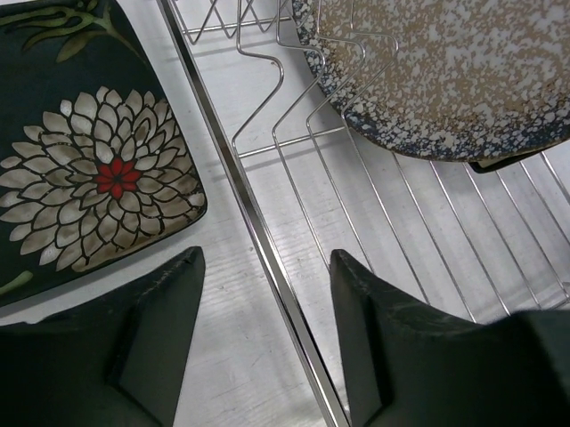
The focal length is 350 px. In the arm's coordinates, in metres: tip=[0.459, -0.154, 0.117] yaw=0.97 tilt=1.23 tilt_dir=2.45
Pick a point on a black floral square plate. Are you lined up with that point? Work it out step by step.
Black floral square plate: at (100, 180)
Going straight down, the gripper lands at: (235, 287)
Gap right in the image ≈ -0.095 m
Gap up in the image ≈ 0.067 m
Image right, in the arm's axes = (cos(yaw), sin(yaw)) = (cos(0.97), sin(0.97)) = (0.565, 0.825)
Image up, in the arm's axes = (-sin(yaw), cos(yaw)) = (-0.825, 0.565)
Move = gap right * image right + gap up * image up = -0.095 * (0.565, 0.825) + 0.067 * (-0.825, 0.565) = (-0.109, -0.041) m
Goal = tip + move = (0.459, -0.154) + (-0.109, -0.041) = (0.350, -0.195) m
Distance to move = sqrt((-0.109)^2 + (-0.041)^2) = 0.116 m
Lined up (within 0.02 m)? 0.116 >= 0.02, so no
